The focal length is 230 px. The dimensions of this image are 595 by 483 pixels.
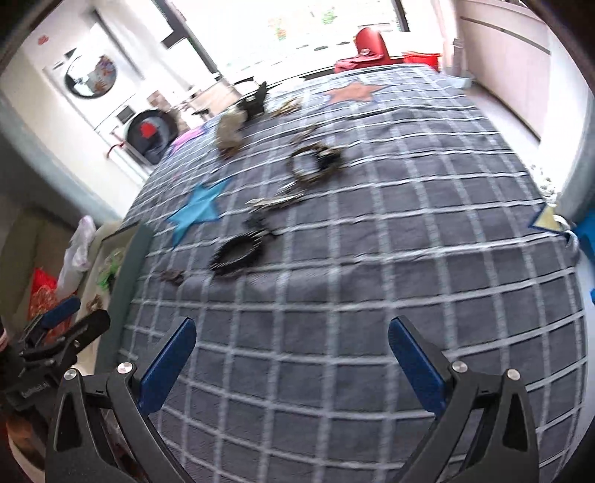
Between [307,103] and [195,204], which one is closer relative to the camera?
[195,204]

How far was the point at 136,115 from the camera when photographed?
49.90 inches

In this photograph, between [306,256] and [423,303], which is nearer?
[423,303]

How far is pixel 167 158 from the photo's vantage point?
540 mm

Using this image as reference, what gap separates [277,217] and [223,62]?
89.01 inches

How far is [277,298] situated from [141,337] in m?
0.196

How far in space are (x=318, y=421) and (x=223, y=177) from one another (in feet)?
1.074

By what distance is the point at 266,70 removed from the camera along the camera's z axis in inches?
62.14

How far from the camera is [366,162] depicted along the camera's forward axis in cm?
22.4

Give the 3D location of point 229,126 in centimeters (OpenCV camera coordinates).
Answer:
(-10.8, -22.3, 34.6)

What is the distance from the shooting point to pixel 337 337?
0.152 m

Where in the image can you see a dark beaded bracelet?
(316, 164)

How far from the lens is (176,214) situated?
1.087 ft

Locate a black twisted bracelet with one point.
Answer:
(238, 255)

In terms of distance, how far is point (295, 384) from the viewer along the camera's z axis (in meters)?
0.145

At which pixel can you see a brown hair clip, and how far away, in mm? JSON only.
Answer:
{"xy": [173, 277], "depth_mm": 250}

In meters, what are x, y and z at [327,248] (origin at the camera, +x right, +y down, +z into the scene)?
(0.031, -0.005, 0.192)

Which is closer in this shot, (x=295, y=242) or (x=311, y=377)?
(x=311, y=377)

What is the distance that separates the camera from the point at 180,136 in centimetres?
61.4

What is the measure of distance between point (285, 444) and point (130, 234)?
1.319 ft
